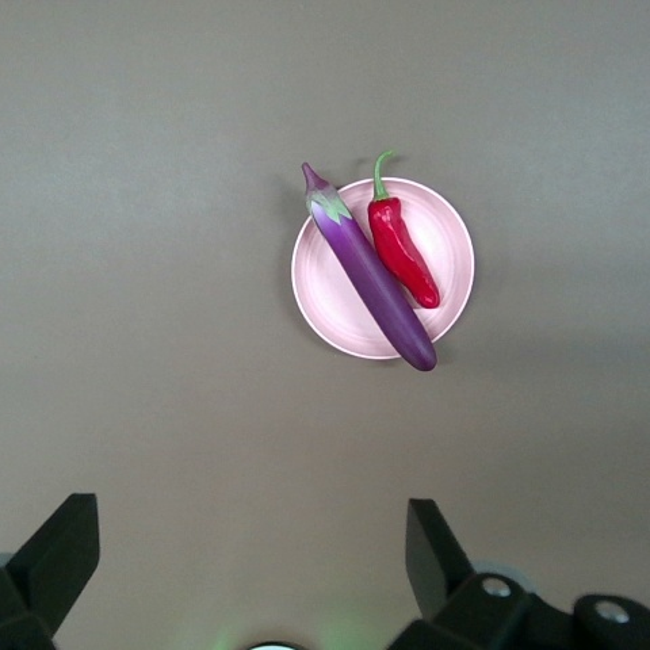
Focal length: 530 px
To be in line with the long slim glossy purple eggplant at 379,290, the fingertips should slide 11 centimetres to the right.
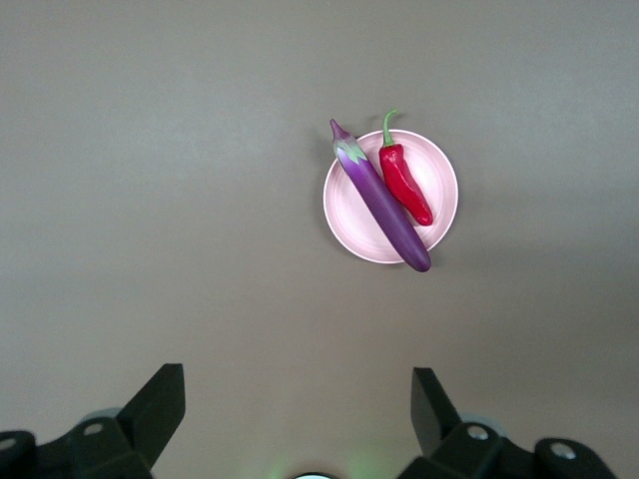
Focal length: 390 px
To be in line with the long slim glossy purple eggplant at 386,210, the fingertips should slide 10 centimetres to the right.
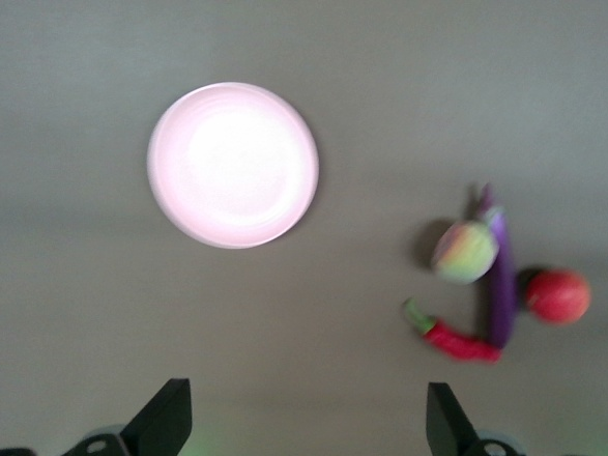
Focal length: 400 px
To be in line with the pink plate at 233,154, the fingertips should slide 12 centimetres to the left.
